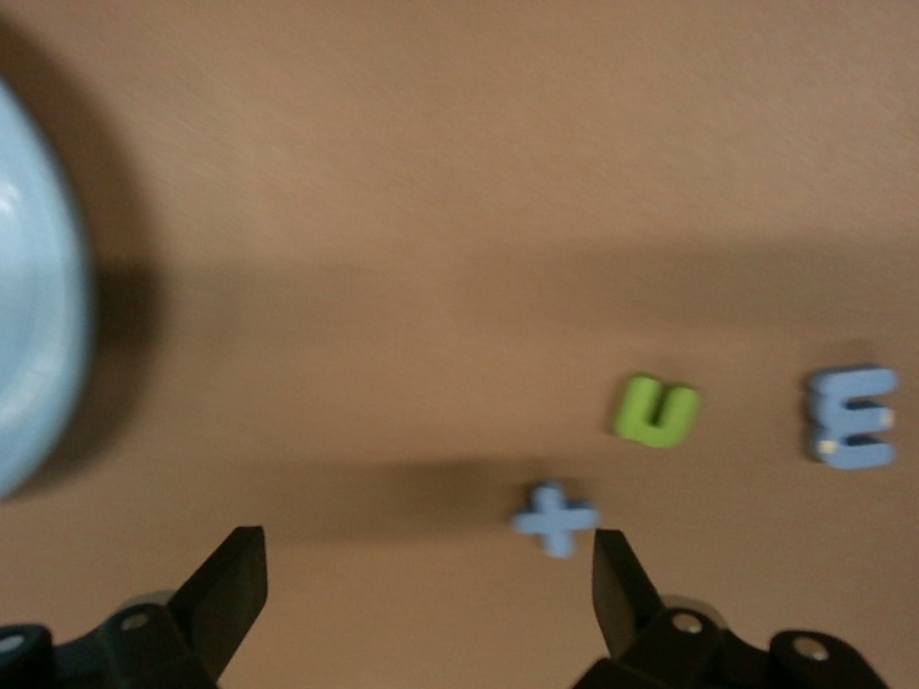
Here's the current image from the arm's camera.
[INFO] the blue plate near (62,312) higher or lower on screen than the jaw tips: Higher
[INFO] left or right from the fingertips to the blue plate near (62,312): Left
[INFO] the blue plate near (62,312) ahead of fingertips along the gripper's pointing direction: 0.7 in
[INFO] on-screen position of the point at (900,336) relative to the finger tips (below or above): Above
